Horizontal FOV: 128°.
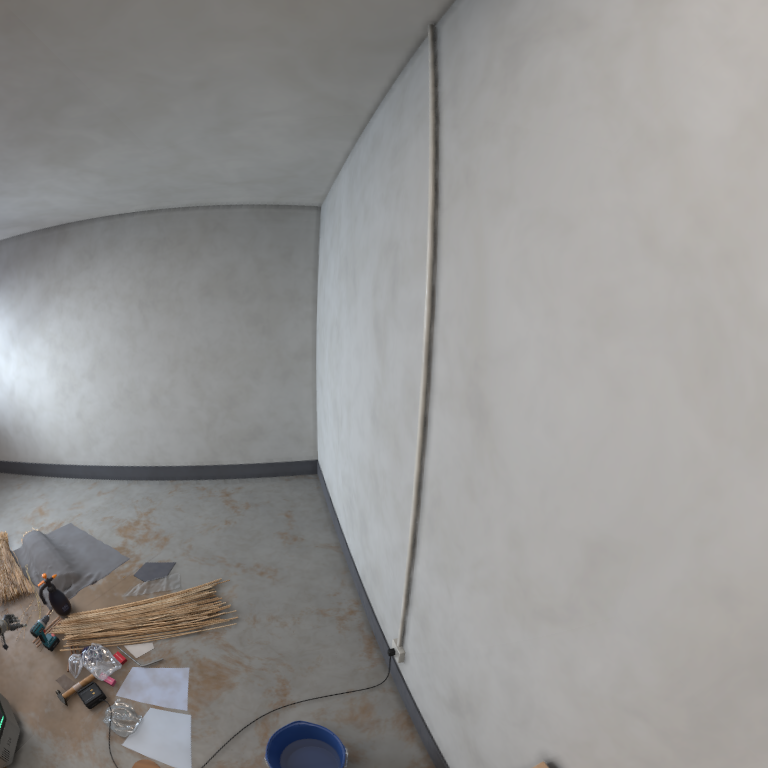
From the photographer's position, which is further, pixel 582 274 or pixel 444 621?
pixel 444 621

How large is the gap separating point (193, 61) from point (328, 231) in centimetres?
172.6

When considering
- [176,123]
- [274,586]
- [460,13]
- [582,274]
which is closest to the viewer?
[582,274]

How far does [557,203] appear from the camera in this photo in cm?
41.9

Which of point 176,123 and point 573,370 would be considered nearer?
point 573,370

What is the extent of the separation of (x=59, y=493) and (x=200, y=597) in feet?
7.205

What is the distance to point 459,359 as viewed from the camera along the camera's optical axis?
2.405 feet

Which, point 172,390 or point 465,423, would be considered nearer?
point 465,423

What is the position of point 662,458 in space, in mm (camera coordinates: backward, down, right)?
(-291, 84, 313)

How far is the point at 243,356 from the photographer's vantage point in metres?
2.908

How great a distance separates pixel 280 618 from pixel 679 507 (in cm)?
198.3

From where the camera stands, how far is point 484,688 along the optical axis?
0.575m

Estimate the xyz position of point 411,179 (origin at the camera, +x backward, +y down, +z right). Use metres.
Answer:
(-0.917, -0.623, 0.084)

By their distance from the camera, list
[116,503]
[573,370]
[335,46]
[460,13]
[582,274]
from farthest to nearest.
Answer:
1. [116,503]
2. [335,46]
3. [460,13]
4. [573,370]
5. [582,274]

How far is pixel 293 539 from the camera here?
2.309 m

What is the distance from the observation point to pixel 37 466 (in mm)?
2314

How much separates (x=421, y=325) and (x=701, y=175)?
75.4cm

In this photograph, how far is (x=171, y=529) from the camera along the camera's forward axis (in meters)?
2.175

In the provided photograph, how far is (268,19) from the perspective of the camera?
0.574m

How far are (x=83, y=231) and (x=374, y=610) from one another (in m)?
3.847

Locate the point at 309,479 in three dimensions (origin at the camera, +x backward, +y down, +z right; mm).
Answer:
(-3244, 942, -735)

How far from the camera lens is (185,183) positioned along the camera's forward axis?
1.896 metres

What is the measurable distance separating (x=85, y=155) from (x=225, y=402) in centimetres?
236.4
